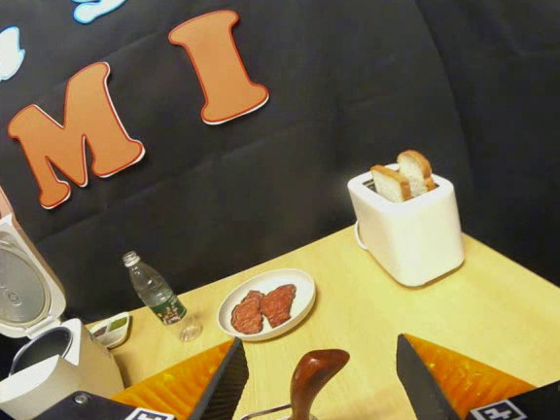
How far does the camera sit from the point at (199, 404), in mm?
Roughly 86 mm.

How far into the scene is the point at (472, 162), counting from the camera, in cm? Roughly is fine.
Approximately 72 cm.

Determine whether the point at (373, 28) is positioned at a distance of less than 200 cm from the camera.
Yes

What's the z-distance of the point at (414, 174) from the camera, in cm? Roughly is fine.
That's 42 cm.

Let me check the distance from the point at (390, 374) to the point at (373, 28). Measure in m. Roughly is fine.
Close to 0.82 m.

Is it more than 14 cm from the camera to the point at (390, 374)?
Yes

